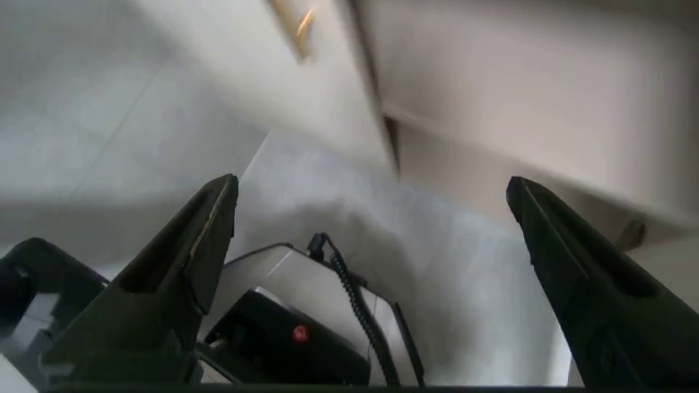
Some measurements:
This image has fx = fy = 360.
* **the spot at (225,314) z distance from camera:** 65 centimeters
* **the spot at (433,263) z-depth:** 82 centimeters
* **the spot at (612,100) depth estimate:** 41 centimeters
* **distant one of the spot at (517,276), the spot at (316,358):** the spot at (517,276)
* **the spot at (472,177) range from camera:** 69 centimeters
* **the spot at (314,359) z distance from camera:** 60 centimeters
